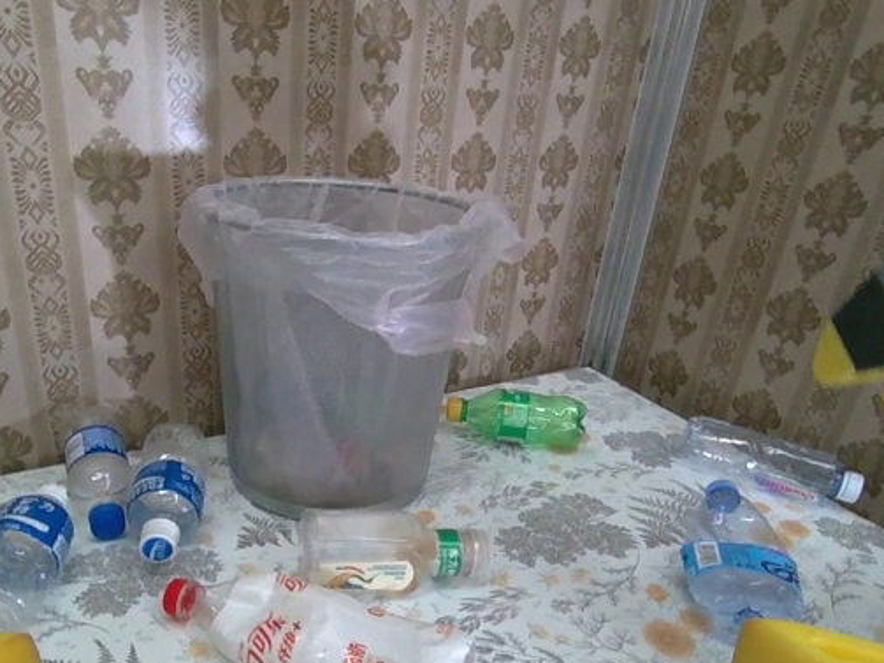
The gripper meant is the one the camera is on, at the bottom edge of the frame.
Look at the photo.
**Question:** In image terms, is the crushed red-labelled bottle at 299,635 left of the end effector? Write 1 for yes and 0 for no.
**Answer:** 1

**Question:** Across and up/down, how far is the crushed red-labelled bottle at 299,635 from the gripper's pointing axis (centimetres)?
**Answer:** Left 5.2 cm and down 27.7 cm.

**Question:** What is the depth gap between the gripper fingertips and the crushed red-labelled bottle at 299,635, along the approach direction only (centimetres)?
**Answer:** About 28.9 cm.

